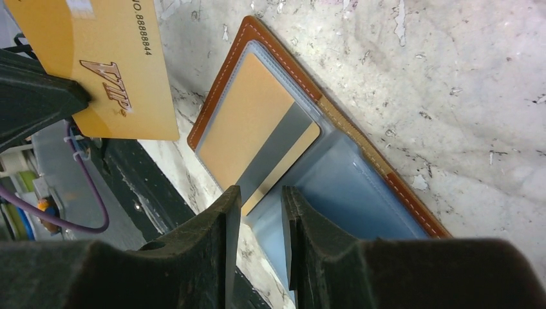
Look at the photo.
If only the gold credit card at (93, 38) can move, must it move right to line up with the gripper?
(a) No
(b) Yes
Answer: (b)
Moving the brown card holder at (253, 30) horizontally to reach the gold credit card at (93, 38): right or left?
(a) right
(b) left
Answer: (b)
